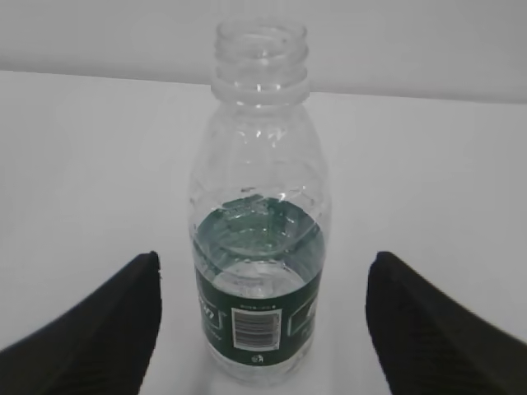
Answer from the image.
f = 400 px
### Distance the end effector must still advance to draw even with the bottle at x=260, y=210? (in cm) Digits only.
3.1

